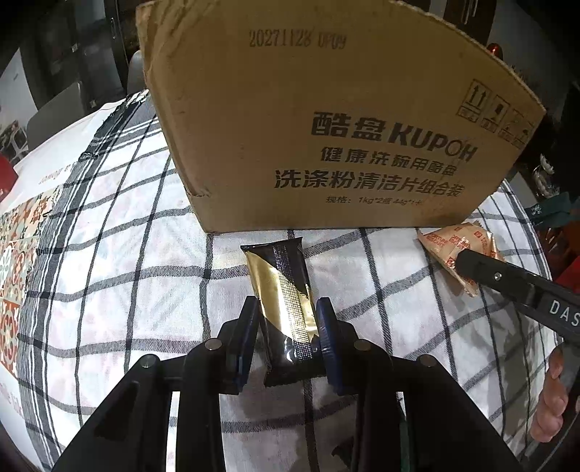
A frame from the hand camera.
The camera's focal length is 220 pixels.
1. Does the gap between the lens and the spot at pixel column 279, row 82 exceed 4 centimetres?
yes
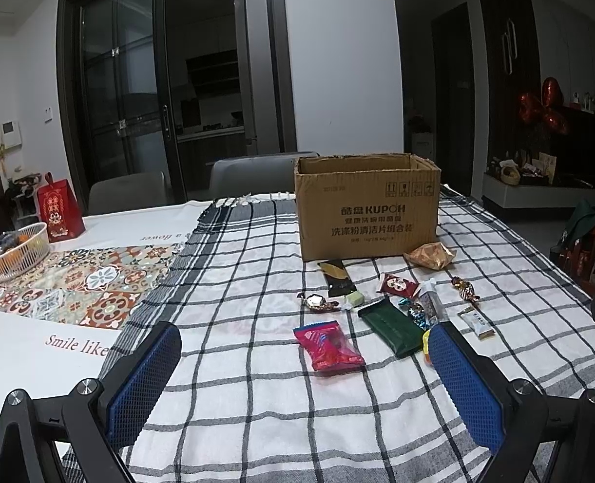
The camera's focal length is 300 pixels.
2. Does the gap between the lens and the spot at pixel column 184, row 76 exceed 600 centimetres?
no
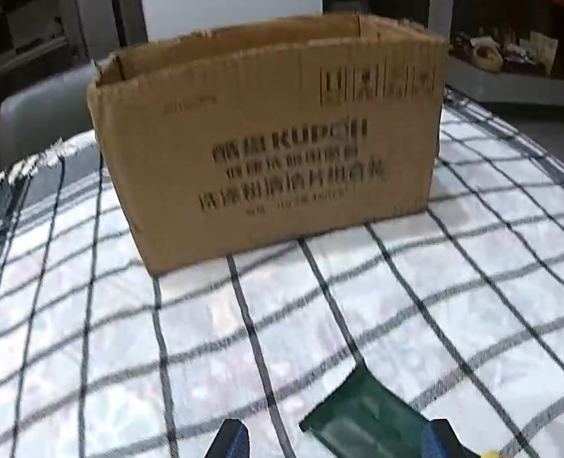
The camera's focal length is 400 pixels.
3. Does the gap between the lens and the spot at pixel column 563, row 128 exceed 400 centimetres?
no
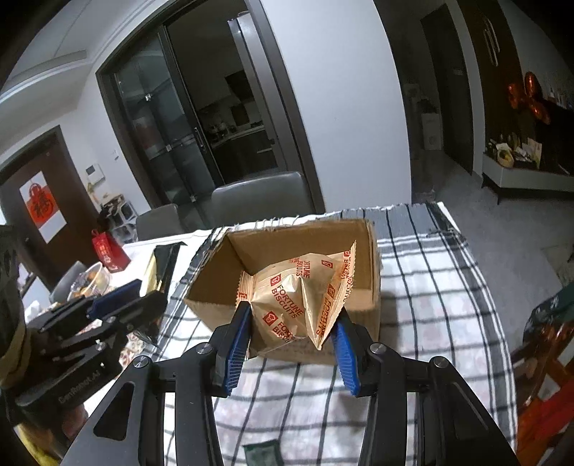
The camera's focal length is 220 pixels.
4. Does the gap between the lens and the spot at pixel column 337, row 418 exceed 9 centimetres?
yes
